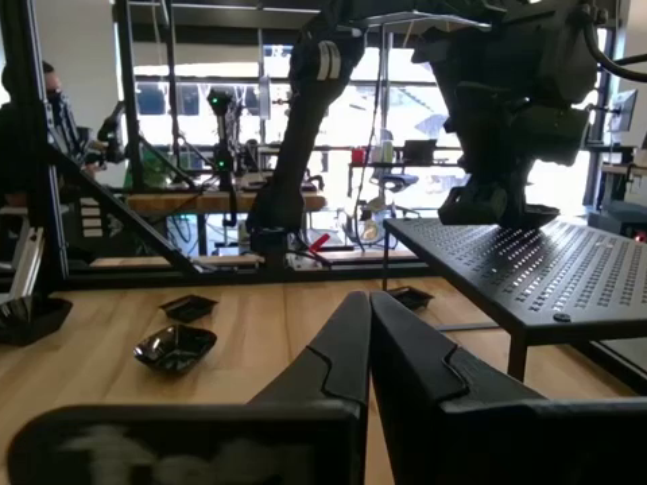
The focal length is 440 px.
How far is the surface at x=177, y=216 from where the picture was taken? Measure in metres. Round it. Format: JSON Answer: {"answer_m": 1.9}
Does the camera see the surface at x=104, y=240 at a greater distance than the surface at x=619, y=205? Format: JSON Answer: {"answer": false}
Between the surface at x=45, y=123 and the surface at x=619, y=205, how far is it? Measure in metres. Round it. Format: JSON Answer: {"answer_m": 4.4}
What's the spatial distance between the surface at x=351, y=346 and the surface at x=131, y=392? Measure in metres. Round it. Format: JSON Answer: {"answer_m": 0.4}
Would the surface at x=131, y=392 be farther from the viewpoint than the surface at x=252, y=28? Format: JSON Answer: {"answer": false}
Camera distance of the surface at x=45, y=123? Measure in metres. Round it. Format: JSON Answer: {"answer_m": 0.7}
